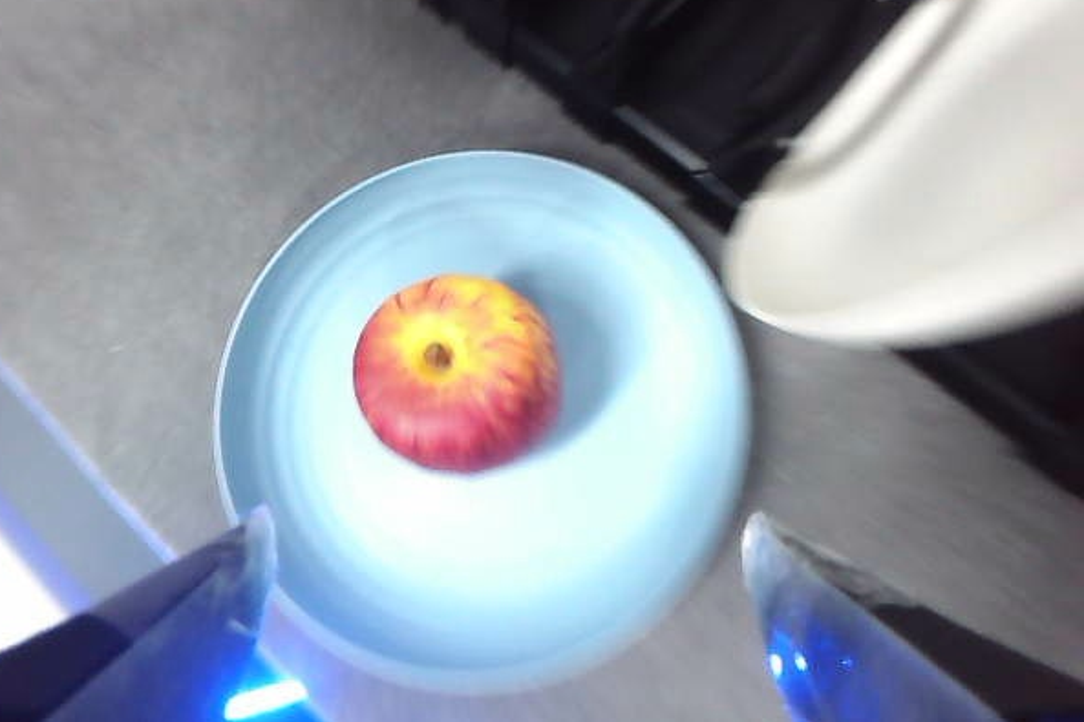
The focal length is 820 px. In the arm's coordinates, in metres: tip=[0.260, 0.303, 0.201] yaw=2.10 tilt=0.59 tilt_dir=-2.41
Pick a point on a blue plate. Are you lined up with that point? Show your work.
Blue plate: pixel (505, 578)
Going straight down, the gripper lands at: (570, 546)
Error right in the picture ~ -0.025 m
Error up in the picture ~ -0.012 m
Picture right, in the arm's axes = (cos(yaw), sin(yaw)) = (cos(2.10), sin(2.10)) = (-0.505, 0.863)
Picture up, in the arm's axes = (-sin(yaw), cos(yaw)) = (-0.863, -0.505)
Move = error right * picture right + error up * picture up = -0.025 * (-0.505, 0.863) + (-0.012) * (-0.863, -0.505) = (0.023, -0.016) m
Target = tip + move = (0.260, 0.303) + (0.023, -0.016) = (0.283, 0.287) m
Length of the move = sqrt(0.023**2 + (-0.016)**2) = 0.028 m
Lined up (within 0.02 m)? 0.028 >= 0.02, so no
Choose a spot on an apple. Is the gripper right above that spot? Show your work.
Apple: pixel (456, 368)
Going straight down, the gripper lands at: (570, 546)
Error right in the picture ~ -0.033 m
Error up in the picture ~ 0.053 m
Picture right, in the arm's axes = (cos(yaw), sin(yaw)) = (cos(2.10), sin(2.10)) = (-0.505, 0.863)
Picture up, in the arm's axes = (-sin(yaw), cos(yaw)) = (-0.863, -0.505)
Move = error right * picture right + error up * picture up = -0.033 * (-0.505, 0.863) + 0.053 * (-0.863, -0.505) = (-0.029, -0.055) m
Target = tip + move = (0.260, 0.303) + (-0.029, -0.055) = (0.231, 0.248) m
Length of the move = sqrt((-0.029)**2 + (-0.055)**2) = 0.062 m
Lined up (within 0.02 m)? 0.062 >= 0.02, so no
